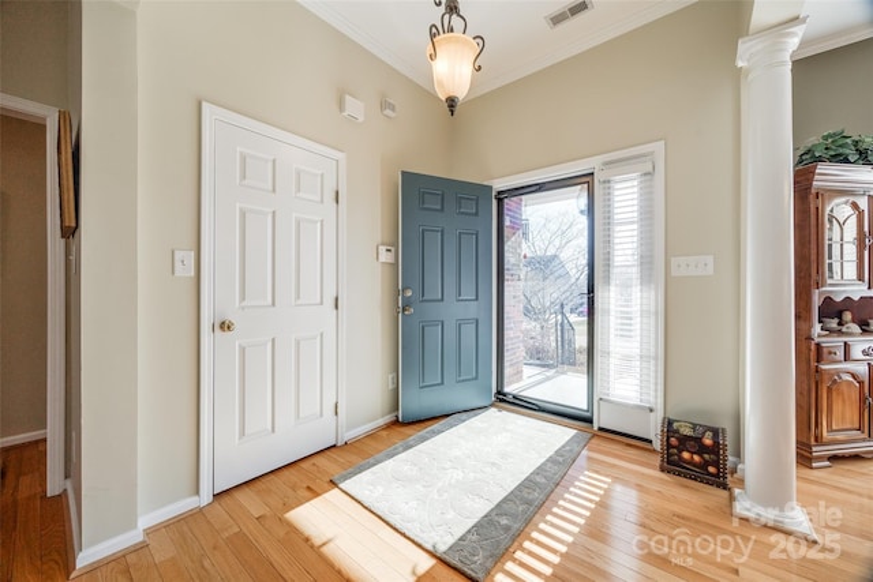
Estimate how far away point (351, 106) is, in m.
2.531
